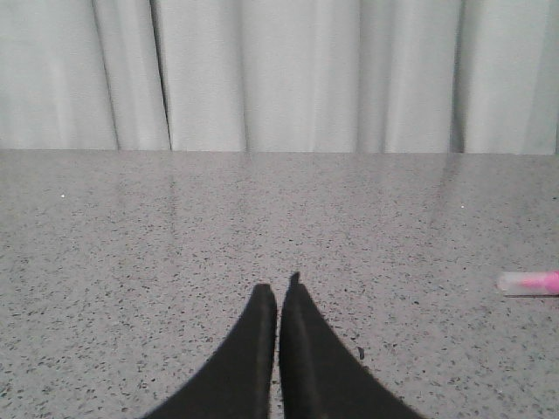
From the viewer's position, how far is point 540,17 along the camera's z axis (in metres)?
0.542

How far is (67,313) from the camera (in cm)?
26.9

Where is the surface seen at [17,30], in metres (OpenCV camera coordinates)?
(-0.338, -0.209, 0.560)

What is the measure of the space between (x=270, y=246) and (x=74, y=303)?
5.69 inches

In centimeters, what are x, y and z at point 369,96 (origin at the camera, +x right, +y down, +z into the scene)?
(12.7, -13.5, 60.9)

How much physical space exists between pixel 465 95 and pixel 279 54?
0.265 metres

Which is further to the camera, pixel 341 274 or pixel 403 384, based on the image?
pixel 341 274

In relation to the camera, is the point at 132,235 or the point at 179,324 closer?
the point at 179,324

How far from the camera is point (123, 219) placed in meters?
0.396

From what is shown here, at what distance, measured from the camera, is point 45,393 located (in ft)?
0.693

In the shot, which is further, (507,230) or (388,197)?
(388,197)

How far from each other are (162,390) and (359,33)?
487 mm

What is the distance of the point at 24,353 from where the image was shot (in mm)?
237

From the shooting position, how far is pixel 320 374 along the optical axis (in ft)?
0.239

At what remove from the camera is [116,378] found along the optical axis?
22.0 cm

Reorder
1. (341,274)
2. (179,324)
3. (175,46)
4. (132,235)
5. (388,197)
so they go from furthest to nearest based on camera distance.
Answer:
(175,46) → (388,197) → (132,235) → (341,274) → (179,324)

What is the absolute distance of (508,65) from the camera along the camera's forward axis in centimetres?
57.3

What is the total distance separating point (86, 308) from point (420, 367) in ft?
0.661

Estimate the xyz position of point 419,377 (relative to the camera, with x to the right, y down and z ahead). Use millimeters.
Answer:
(71, 95, 222)

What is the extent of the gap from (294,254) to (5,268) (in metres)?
0.213

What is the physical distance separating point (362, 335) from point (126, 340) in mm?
134

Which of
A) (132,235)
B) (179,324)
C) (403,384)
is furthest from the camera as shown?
(132,235)

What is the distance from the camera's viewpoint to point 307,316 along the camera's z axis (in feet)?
0.305
